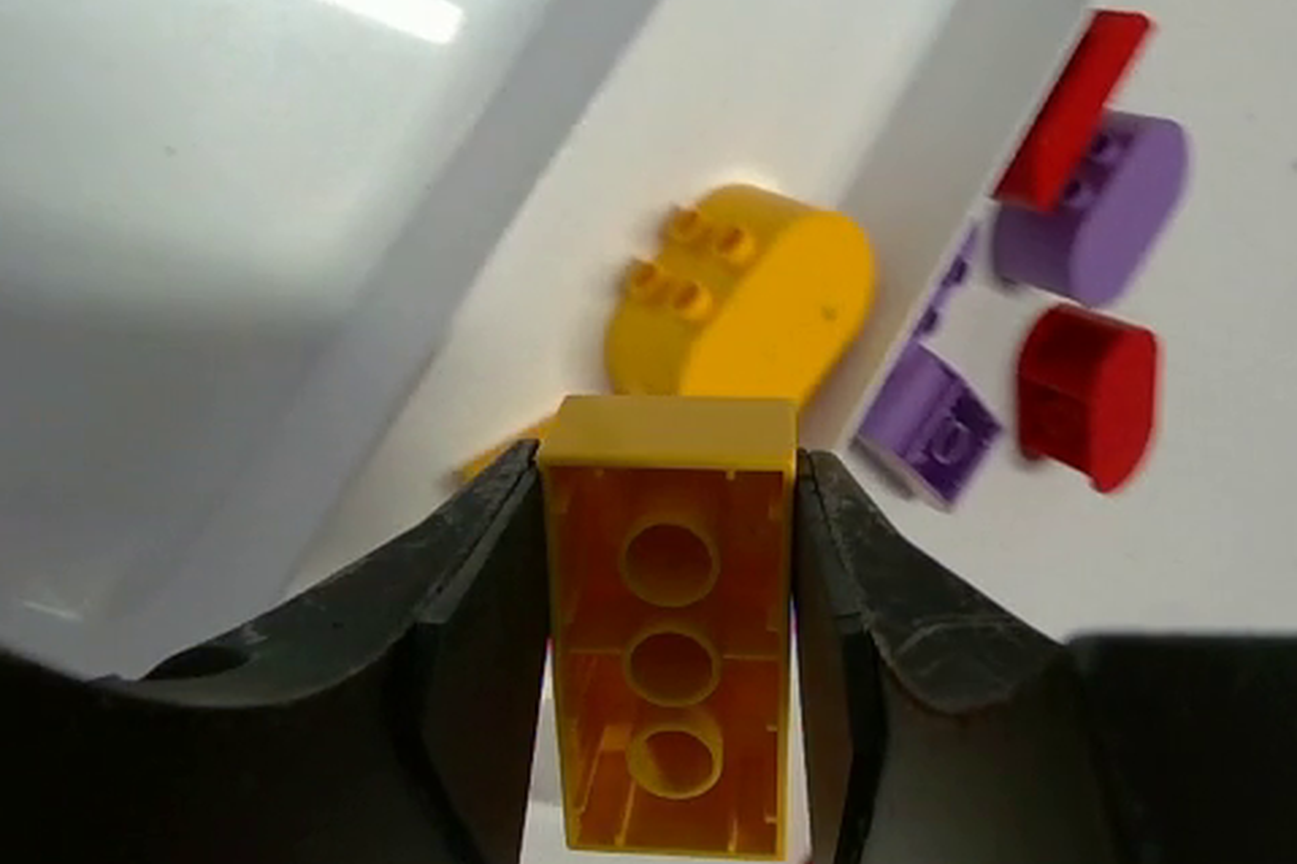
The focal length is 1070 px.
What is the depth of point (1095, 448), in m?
0.35
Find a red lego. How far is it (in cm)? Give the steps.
Pixel: (1068, 123)
Edges: (1020, 205), (1130, 12)
Size in pixels = sqrt((1130 - 1020)^2 + (205 - 12)^2) = 222 px
Physical size ≈ 6.0 cm
Distance from the camera = focal length * physical size / size in pixels = 1070 * 6.0 / 222 = 28.9 cm
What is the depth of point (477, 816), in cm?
9.7
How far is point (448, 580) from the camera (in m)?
0.10
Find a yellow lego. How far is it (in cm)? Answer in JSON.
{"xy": [670, 488], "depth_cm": 13.0}
